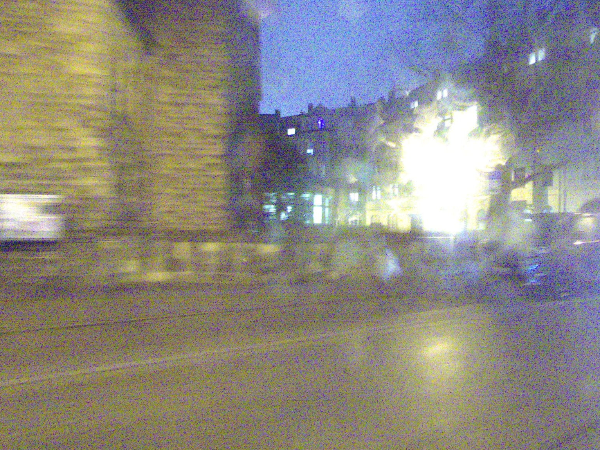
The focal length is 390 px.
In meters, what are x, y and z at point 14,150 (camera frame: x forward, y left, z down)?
(9.00, 6.49, -1.64)

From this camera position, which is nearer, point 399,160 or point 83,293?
point 83,293

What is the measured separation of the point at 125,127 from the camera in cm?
1074

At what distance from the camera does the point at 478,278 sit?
28.7 feet

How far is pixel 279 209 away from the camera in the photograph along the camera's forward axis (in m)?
17.4

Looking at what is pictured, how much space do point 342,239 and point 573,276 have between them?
528 centimetres

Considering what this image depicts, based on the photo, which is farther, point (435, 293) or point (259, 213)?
point (259, 213)

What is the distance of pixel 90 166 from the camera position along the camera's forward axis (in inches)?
357

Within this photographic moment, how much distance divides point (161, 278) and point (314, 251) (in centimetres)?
369

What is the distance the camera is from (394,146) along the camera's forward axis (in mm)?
51212

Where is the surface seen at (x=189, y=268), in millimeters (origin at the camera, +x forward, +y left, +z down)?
(9098, 2572, 983)

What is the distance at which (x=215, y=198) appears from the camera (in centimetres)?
1235

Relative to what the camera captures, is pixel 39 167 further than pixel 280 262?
No

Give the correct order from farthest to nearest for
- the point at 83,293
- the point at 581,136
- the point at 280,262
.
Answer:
the point at 581,136 > the point at 280,262 > the point at 83,293

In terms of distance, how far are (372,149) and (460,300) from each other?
4937cm

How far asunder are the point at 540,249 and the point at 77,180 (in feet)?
34.1

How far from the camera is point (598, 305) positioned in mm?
7177

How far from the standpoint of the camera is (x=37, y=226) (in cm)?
869

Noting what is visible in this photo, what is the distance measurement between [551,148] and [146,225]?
34613 mm

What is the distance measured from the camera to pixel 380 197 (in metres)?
54.1

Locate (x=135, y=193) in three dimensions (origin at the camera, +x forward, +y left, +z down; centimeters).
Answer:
(1134, 476, -88)

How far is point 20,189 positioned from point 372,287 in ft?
26.5

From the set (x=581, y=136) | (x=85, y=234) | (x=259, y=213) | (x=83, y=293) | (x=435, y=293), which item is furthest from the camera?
(x=581, y=136)
